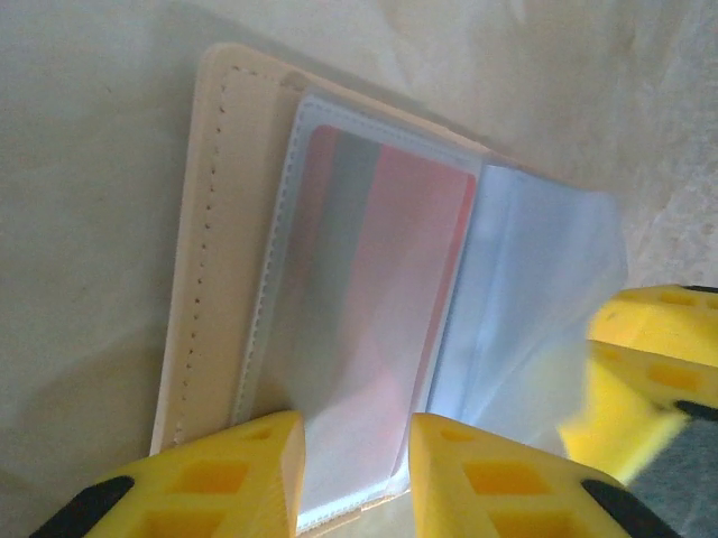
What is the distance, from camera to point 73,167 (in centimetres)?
6.2

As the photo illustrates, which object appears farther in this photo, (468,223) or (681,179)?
(681,179)

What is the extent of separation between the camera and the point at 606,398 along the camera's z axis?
98 millimetres

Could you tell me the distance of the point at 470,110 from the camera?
0.12 metres

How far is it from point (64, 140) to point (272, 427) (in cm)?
5.7

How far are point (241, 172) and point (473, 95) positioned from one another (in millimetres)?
75

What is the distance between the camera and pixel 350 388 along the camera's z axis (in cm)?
9.9

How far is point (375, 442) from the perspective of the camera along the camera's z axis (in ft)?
0.36

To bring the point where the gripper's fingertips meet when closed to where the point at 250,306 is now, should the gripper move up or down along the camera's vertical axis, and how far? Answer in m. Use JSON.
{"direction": "up", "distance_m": 0.028}

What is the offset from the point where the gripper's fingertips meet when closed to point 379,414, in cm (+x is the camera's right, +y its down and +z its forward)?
(0.6, 0.1, 1.5)

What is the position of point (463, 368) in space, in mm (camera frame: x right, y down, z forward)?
(33, 28, 130)

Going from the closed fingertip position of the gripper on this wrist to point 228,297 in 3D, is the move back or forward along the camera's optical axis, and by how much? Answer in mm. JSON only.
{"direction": "back", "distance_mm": 18}

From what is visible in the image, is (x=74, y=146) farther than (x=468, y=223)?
No

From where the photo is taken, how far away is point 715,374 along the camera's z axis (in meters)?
0.10

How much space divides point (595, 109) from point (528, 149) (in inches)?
1.96

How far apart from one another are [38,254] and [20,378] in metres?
0.02

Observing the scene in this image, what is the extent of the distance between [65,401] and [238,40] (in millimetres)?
65

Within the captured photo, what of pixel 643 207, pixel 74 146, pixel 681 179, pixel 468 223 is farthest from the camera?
pixel 681 179

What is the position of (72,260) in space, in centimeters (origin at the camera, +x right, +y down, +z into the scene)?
(-4.1, -0.2, 6.5)

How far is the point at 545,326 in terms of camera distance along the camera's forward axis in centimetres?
16.1

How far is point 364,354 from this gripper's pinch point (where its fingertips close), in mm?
17

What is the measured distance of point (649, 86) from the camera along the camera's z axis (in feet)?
0.65

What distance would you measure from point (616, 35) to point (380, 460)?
17.4cm

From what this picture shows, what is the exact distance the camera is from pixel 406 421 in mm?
117

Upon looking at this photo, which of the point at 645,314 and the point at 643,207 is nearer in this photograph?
the point at 645,314

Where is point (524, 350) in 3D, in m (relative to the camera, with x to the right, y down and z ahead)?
(0.060, 0.027, 0.153)

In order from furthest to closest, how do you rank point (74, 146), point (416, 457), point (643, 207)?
point (643, 207)
point (416, 457)
point (74, 146)
